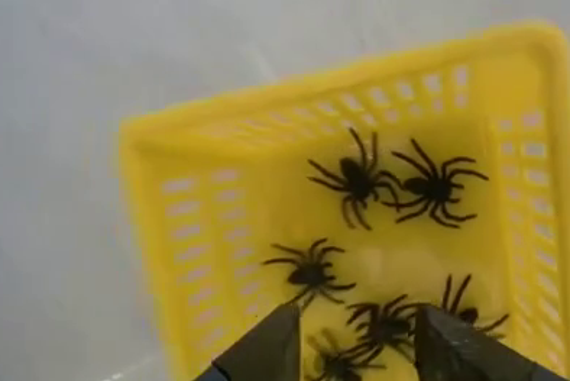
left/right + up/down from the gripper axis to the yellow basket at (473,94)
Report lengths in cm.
3.0 centimeters to the right, 5.1 centimeters up.

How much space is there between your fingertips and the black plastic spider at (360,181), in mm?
68 millimeters.

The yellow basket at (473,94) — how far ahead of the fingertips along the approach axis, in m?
0.037 meters.

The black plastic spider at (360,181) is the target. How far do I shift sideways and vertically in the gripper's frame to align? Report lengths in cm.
0.2 centimeters to the right, 2.1 centimeters up.

